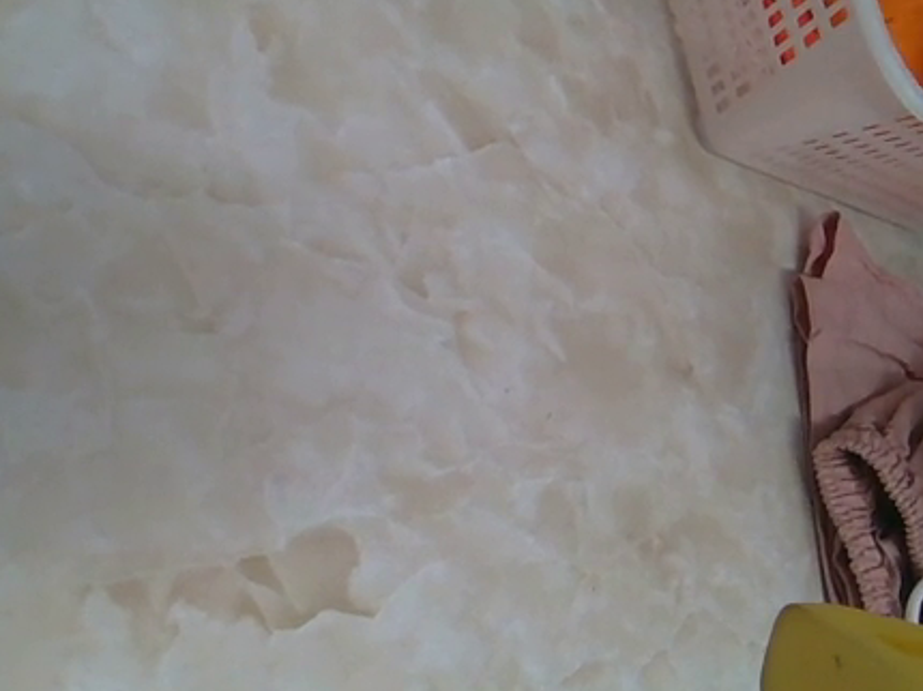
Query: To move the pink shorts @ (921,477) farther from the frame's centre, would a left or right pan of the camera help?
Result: Left
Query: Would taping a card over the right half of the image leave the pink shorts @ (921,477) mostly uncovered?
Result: No
